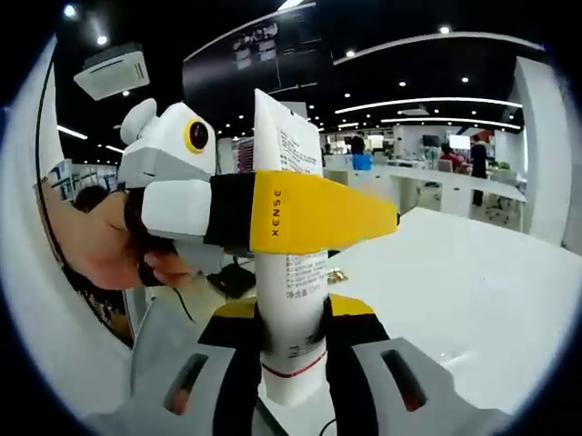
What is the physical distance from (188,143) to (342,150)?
5933mm

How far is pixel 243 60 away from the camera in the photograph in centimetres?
47.4

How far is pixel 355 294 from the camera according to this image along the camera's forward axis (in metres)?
0.43

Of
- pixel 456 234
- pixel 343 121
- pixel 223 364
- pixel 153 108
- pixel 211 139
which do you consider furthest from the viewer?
pixel 343 121

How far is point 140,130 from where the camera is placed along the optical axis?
9.4 cm

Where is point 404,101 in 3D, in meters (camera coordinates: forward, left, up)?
(3.811, -2.950, 2.997)

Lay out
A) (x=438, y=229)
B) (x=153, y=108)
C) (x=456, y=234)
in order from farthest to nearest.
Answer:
(x=438, y=229) → (x=456, y=234) → (x=153, y=108)

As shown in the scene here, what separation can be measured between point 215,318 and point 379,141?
6.21 meters

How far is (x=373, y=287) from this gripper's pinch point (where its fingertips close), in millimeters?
403

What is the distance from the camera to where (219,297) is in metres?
1.48

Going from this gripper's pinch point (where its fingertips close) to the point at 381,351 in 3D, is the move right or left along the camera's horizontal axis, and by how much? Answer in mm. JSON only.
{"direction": "right", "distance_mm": 20}

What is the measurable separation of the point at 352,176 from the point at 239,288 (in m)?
2.40

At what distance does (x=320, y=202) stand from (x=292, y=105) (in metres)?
5.34

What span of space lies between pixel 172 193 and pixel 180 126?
71 mm

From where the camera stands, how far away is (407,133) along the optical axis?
4.84 meters

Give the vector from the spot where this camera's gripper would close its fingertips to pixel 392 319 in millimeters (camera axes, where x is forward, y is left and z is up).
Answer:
(205, -206, -174)

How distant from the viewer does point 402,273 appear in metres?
0.47

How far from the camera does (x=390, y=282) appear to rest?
454 millimetres

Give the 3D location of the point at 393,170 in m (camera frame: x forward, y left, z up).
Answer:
(2.870, -1.693, 0.742)

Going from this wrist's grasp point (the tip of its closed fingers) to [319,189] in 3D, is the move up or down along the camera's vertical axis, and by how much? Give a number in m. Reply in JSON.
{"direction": "up", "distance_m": 0.064}

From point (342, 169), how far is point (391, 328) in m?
3.16

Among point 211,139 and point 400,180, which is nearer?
point 211,139

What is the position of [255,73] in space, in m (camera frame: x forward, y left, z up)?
(0.483, 0.117, 0.449)

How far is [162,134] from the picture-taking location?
95mm

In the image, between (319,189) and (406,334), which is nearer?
(319,189)

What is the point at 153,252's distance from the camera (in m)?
0.11

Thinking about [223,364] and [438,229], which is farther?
[438,229]
